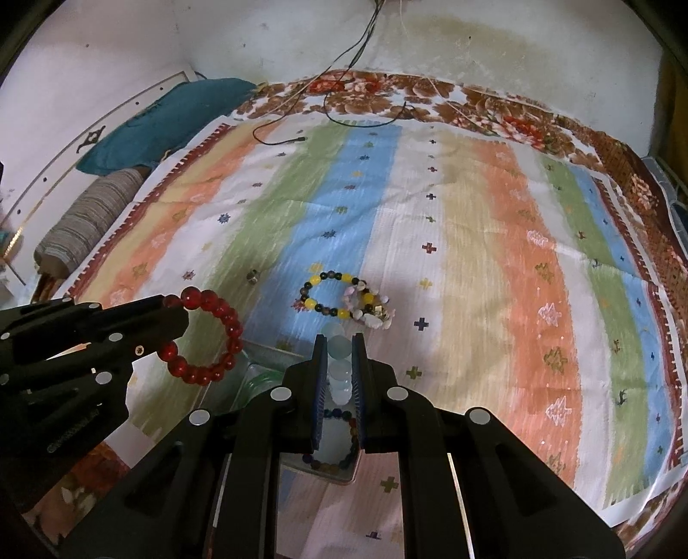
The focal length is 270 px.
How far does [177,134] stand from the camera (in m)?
0.609

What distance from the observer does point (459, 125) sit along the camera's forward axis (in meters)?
0.601

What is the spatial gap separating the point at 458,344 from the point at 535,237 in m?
0.252

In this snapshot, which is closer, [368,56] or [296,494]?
[296,494]

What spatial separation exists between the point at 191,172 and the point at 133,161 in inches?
9.30

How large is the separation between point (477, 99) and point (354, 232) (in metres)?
0.707

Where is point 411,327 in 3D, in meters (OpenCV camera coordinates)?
(0.075, 0.051, 0.283)

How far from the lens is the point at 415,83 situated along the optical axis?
0.694m

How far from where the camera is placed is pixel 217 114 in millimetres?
711

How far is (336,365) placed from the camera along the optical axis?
0.116m

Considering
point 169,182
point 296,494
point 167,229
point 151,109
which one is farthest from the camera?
point 151,109

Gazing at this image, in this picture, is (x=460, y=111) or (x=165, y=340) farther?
(x=460, y=111)

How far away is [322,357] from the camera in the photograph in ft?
0.342

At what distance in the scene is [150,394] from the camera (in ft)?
0.771

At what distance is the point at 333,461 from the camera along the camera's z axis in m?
0.204

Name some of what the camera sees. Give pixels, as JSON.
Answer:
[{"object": "pale blue bracelet", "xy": [340, 366]}, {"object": "dark beaded bracelet", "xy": [340, 443]}]

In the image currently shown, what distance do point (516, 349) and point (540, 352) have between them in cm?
3.9

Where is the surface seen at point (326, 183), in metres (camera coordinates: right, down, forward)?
(-0.031, -0.176, 0.454)
